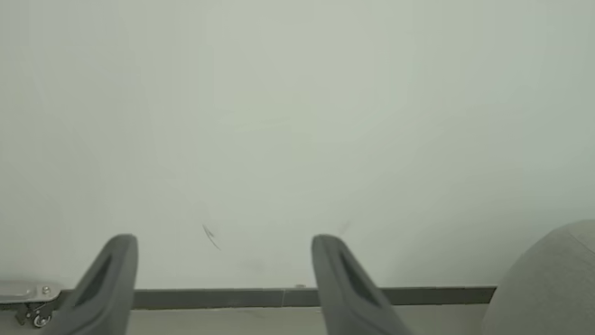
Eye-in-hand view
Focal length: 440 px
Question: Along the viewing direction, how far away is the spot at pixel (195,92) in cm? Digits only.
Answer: 73.7

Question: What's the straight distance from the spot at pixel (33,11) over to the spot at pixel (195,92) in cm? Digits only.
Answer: 27.5

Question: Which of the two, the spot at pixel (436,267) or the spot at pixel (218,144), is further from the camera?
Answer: spot at pixel (436,267)

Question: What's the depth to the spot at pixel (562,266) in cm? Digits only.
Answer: 65.4

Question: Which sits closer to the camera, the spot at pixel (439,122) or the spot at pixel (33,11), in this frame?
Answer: spot at pixel (33,11)

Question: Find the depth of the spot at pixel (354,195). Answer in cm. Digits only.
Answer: 88.4

